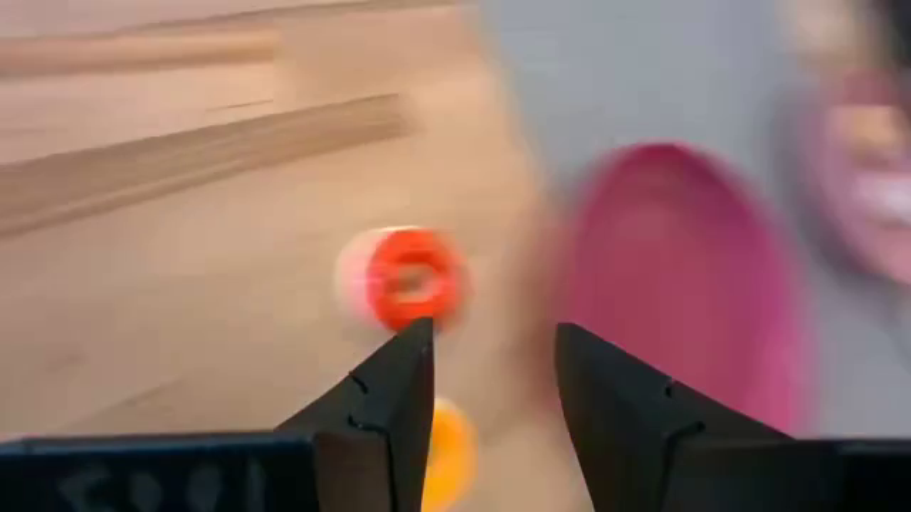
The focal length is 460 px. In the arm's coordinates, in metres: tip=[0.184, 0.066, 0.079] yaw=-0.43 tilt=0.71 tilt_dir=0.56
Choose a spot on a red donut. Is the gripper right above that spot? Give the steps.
Red donut: pixel (409, 278)
Spot straight below the gripper: (388, 353)
Offset right in the image ≈ 0.008 m
Offset up in the image ≈ 0.033 m
Image right, in the arm's axes = (cos(yaw), sin(yaw)) = (cos(-0.43), sin(-0.43)) = (0.909, -0.417)
Image up, in the arm's axes = (-sin(yaw), cos(yaw)) = (0.417, 0.909)
Move = offset right × image right + offset up × image up = 0.008 × (0.909, -0.417) + 0.033 × (0.417, 0.909) = (0.021, 0.027) m
Target = tip + move = (0.184, 0.066) + (0.021, 0.027) = (0.205, 0.093) m
Distance to move = √(0.021² + 0.027²) = 0.034 m
Lined up (within 0.02 m)? 0.034 ≥ 0.02, so no
